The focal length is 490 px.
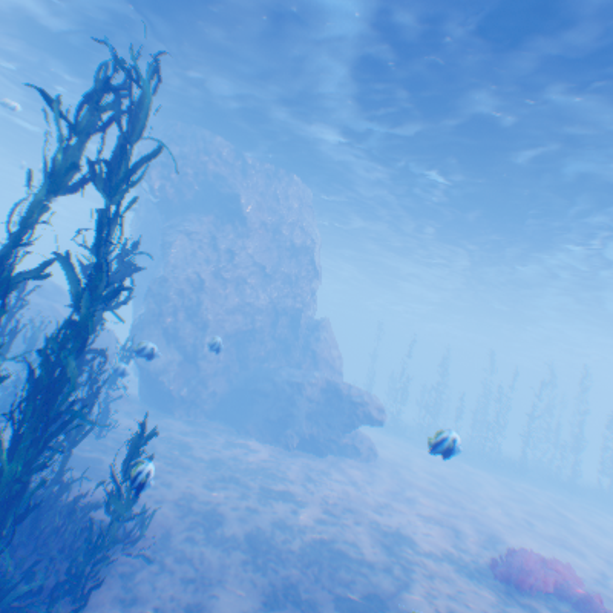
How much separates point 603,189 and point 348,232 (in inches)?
719

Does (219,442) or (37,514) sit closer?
(37,514)

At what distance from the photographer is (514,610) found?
10955 millimetres

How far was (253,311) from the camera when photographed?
933 inches

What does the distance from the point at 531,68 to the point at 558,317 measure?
35.2 m

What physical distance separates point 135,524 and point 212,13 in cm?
1360

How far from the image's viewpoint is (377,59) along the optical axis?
13835 millimetres

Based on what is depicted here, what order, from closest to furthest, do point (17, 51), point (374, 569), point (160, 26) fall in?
point (374, 569)
point (160, 26)
point (17, 51)

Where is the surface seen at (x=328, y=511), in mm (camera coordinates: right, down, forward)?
(617, 5420, 14140)

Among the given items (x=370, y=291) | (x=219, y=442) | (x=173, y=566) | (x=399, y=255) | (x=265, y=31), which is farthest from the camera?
(x=370, y=291)

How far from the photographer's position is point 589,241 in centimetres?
2349

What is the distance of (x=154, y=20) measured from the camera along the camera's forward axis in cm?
1503

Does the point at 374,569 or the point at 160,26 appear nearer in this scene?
the point at 374,569

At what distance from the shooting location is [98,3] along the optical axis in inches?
588

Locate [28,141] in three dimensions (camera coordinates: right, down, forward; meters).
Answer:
(-19.93, -11.99, 34.22)

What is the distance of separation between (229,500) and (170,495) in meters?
1.45

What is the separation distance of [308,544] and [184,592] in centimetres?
318

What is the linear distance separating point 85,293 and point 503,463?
34.2m

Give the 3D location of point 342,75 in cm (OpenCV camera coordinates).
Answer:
(118, -762, 1521)

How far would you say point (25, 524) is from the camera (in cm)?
950

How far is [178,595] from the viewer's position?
30.0 ft

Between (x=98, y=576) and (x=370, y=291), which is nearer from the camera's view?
(x=98, y=576)

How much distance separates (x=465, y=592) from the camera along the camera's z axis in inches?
440
